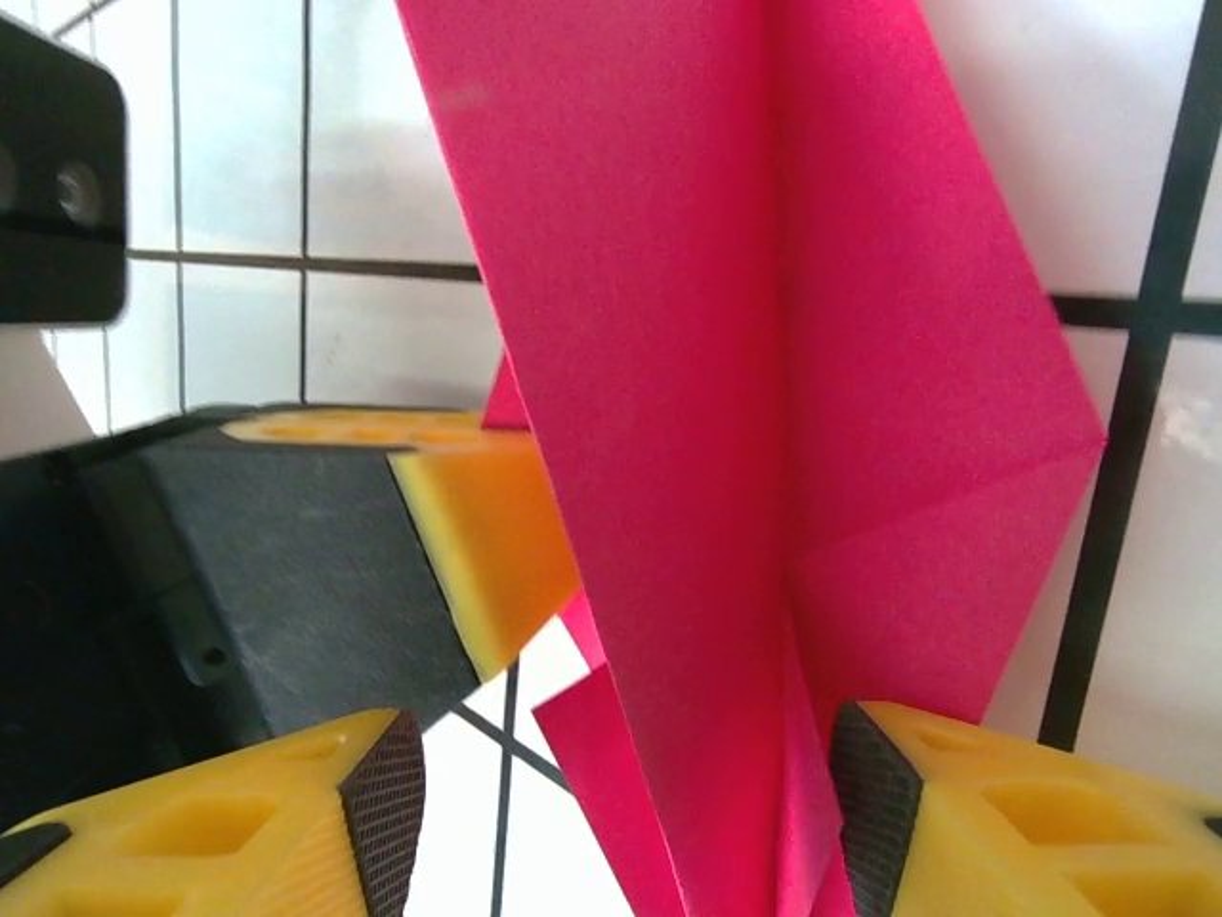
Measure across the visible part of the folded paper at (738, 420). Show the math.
Real size ≈ 6.0 cm
Endpoints: (552, 477), (1059, 324)
Size in pixels = √((1059 - 552)² + (477 - 324)²) = 530 px
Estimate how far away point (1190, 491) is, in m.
0.081
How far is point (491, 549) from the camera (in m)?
0.106
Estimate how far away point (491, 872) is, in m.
0.176
